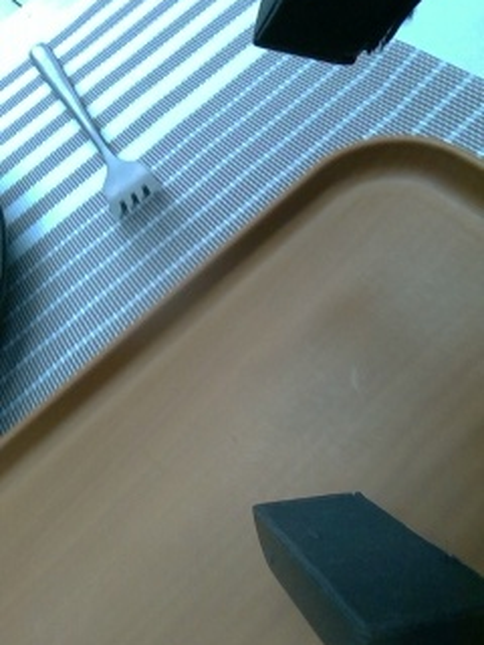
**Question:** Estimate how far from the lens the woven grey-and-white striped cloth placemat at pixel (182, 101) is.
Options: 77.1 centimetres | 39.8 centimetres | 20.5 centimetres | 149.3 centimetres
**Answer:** 20.5 centimetres

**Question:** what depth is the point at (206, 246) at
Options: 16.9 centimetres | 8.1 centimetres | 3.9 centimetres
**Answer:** 16.9 centimetres

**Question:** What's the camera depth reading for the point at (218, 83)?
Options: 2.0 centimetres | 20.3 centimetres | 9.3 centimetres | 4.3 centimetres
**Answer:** 20.3 centimetres

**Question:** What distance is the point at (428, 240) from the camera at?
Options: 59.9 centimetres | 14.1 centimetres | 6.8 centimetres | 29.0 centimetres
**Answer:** 14.1 centimetres

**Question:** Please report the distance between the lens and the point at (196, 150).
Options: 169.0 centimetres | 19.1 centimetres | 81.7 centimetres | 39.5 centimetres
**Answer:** 19.1 centimetres

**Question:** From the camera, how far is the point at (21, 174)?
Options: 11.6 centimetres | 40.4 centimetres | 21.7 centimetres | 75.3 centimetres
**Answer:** 21.7 centimetres

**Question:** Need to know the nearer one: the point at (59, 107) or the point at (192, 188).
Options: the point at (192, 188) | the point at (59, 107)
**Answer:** the point at (192, 188)

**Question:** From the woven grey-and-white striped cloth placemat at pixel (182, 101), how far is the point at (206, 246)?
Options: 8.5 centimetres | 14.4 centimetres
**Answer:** 8.5 centimetres

